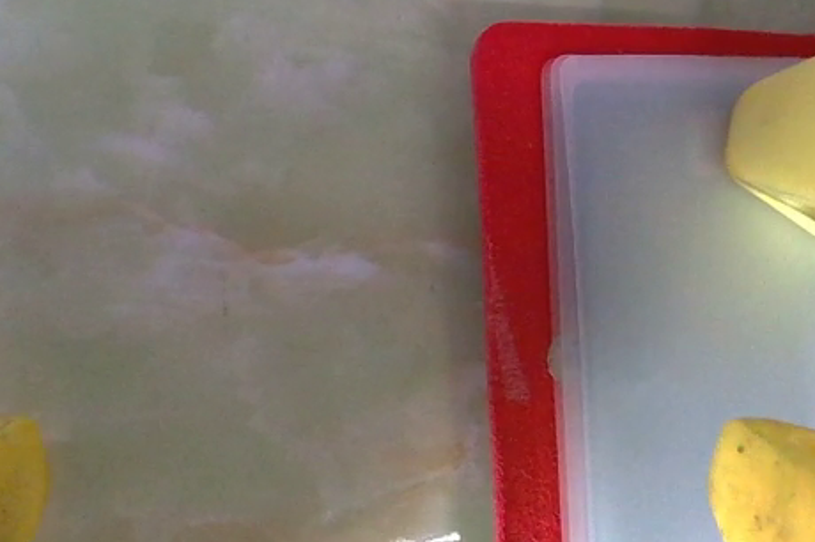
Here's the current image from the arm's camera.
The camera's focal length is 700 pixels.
From fingertips to the red cover at pixel [512, 353], what's the distance?
Answer: 2.7 cm
